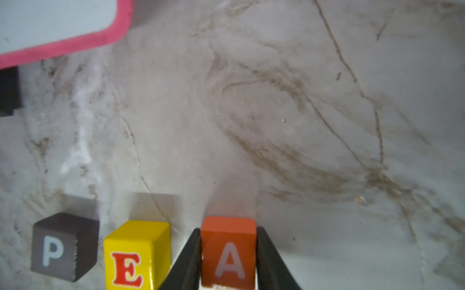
| the block @ (x=65, y=235) lateral position vs fingertips | left 0.096 m |
| the yellow cube @ (x=138, y=245) distance from fingertips | 0.049 m |
| camera range to the block @ (x=65, y=235) | 0.095 m |
| fingers-to-block @ (x=65, y=235) vertical offset, tool frame | up 0.001 m |
